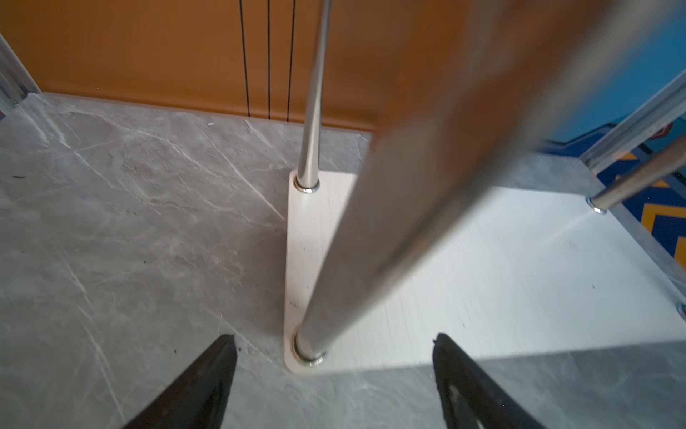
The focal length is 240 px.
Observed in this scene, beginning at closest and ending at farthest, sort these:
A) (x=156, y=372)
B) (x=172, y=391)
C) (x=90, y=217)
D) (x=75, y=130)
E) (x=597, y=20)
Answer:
(x=597, y=20) < (x=172, y=391) < (x=156, y=372) < (x=90, y=217) < (x=75, y=130)

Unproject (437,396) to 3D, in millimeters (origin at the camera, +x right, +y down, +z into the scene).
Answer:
(105, 178, 245)

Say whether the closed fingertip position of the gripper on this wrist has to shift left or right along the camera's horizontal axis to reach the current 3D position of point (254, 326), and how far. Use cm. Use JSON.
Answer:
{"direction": "left", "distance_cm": 8.1}

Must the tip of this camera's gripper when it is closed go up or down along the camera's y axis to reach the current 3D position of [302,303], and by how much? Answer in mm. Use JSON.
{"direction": "down", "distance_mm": 24}

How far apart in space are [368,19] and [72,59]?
45.1 cm

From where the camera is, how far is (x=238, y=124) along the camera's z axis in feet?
1.358

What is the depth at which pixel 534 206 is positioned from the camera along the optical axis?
1.141ft

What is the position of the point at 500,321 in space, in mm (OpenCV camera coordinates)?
(162, 102, 233)

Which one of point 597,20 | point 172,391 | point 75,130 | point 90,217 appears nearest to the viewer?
point 597,20

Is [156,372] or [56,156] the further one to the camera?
[56,156]

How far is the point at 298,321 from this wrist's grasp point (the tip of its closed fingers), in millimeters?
112

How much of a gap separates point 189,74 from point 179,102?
0.193 ft

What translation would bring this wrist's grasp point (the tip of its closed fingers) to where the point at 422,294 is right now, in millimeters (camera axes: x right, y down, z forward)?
(86, 25, 139)

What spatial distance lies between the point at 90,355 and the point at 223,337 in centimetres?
22.1

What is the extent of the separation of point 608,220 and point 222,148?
603 millimetres

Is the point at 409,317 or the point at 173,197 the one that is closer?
the point at 409,317

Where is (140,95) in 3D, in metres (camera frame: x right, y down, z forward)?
(-0.332, -0.183, 0.411)

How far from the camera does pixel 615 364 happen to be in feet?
1.002

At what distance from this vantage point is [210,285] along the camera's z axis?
0.260 metres

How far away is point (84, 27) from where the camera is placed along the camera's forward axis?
33.3cm

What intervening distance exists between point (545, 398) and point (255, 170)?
0.446 meters

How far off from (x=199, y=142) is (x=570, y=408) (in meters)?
0.569

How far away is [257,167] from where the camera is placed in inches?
14.52

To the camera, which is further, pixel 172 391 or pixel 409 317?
pixel 409 317

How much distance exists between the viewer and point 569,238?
0.323m

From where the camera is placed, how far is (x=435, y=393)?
246 mm

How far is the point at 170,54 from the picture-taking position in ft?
1.215
